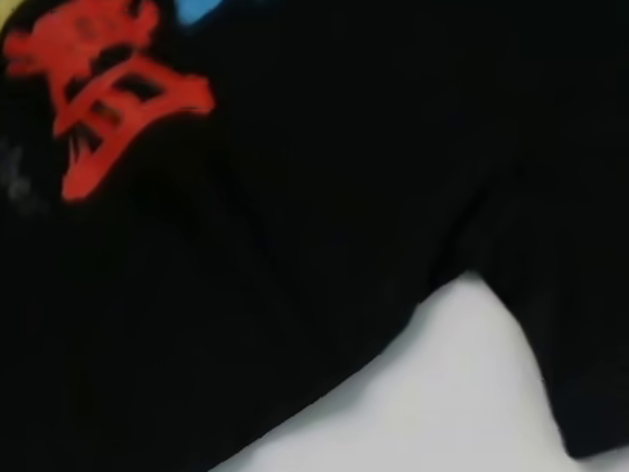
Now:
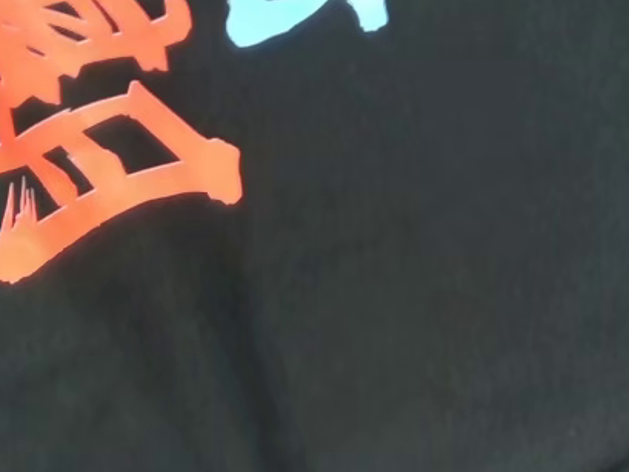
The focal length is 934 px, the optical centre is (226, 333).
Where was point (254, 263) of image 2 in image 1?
[229, 144]
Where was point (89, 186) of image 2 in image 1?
[119, 119]
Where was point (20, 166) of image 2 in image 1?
[75, 122]
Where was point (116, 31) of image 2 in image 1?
[115, 28]
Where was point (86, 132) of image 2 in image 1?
[111, 86]
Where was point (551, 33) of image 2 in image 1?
out of view
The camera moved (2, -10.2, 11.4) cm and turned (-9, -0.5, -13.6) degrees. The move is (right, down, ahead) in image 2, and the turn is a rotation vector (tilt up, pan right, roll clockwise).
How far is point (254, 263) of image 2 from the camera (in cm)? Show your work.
Same point in image 1: (229, 144)
Lens distortion: small
With the camera's turn undone = (229, 144) rotated by (9, 0.5, 13.6) degrees = (302, -6)
Disparity in y = -6 − 263 = -269 px
Pixels from centre = -6 − 333 = -339 px
Depth = (focal length × move down − pixels from centre × move ahead) ÷ disparity = (934 × (-10.2) − (-339) × 11.4) ÷ (-269) = (-9526.8 − (-3864.6)) ÷ (-269) = -5662.2 ÷ (-269) = 21.0 cm
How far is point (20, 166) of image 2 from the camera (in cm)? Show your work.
Same point in image 1: (75, 122)
Lens distortion: small
With the camera's turn undone = (75, 122) rotated by (9, 0.5, 13.6) degrees = (150, -68)
Disparity in y = -68 − 166 = -234 px
Pixels from centre = -68 − 333 = -401 px
Depth = (focal length × move down − pixels from centre × move ahead) ÷ disparity = (934 × (-10.2) − (-401) × 11.4) ÷ (-234) = (-9526.8 − (-4571.4)) ÷ (-234) = -4955.4 ÷ (-234) = 21.2 cm
